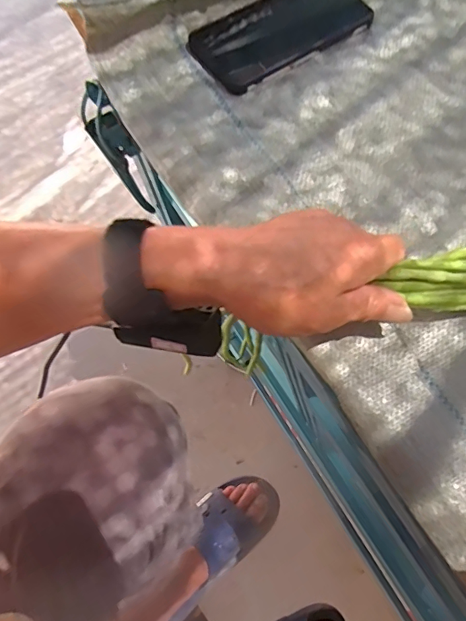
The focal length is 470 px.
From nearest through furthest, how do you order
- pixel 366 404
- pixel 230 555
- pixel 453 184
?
1. pixel 366 404
2. pixel 453 184
3. pixel 230 555

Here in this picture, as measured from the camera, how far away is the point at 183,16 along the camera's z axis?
0.483 m

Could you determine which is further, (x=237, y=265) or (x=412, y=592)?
(x=412, y=592)

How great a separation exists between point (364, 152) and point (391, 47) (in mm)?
136

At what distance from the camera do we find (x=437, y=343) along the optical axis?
335mm

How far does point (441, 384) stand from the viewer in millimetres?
320

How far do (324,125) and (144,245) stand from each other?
0.250 metres

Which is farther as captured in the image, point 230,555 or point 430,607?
point 230,555

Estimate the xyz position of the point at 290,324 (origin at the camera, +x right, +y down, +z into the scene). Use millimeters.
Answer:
(36, 10, 282)

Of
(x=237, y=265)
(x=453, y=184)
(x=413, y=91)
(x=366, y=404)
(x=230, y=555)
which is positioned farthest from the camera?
(x=230, y=555)

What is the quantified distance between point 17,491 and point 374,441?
0.232 metres

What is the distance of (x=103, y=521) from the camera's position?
30.1 cm

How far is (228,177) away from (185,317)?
14.7 cm

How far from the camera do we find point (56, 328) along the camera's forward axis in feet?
1.010

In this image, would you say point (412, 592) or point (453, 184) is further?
point (412, 592)

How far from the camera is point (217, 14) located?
0.495m

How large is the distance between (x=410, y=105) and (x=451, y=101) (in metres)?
0.040

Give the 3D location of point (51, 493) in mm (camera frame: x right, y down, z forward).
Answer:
(-109, 114, 297)

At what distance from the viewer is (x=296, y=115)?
445mm

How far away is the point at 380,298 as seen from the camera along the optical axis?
0.305m

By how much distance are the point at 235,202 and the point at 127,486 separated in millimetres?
236

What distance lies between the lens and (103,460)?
0.298m

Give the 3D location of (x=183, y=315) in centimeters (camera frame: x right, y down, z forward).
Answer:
(-3.0, 0.6, 32.3)
